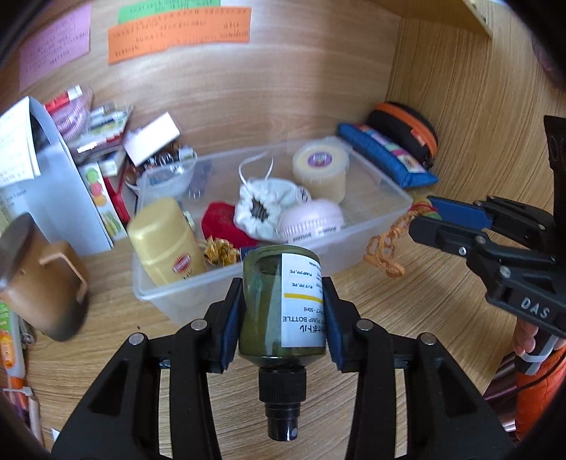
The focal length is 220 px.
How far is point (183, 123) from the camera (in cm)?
27.9
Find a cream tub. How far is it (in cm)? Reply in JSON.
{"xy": [320, 166], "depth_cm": 23.9}
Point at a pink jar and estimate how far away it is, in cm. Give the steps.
Location: (311, 223)
Endpoints: (276, 230), (341, 211)
Apparent size = √((341 - 276)² + (230 - 211)²) = 68 px
True size ≈ 5.7 cm
Depth = focal length × true size / apparent size = 220 × 5.7 / 68 = 18.4 cm
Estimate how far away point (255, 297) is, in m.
0.09
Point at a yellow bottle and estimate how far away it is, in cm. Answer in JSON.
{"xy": [166, 244], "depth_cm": 12.4}
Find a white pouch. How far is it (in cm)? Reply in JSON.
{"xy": [265, 209], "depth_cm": 21.8}
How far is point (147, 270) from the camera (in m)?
0.13
